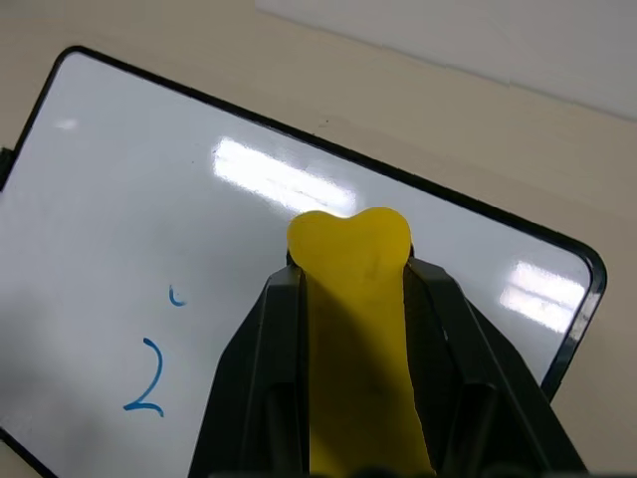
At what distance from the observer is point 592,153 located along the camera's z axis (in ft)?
0.516

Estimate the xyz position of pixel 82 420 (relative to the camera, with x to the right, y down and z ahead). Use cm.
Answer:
(-10.9, 8.6, 18.3)

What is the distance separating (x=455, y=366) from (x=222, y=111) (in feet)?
0.531

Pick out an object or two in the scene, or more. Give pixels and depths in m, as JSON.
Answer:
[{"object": "whiteboard", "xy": [118, 200], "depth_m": 0.192}]

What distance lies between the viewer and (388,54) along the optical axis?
183mm

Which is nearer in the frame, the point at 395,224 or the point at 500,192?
the point at 395,224

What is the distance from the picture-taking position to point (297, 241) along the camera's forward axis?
9.6cm

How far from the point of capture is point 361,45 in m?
0.187

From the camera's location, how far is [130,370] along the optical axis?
0.587 ft

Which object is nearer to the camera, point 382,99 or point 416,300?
point 416,300

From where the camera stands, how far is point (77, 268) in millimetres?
194

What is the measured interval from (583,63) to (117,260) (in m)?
0.227

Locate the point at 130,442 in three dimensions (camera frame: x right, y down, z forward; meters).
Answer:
(-0.082, 0.092, 0.175)

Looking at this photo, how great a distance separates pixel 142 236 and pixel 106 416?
0.085m

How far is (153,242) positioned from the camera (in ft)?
0.602

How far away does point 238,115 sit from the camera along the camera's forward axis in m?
0.185

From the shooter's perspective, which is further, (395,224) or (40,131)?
(40,131)

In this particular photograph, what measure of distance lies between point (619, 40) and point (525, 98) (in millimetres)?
44
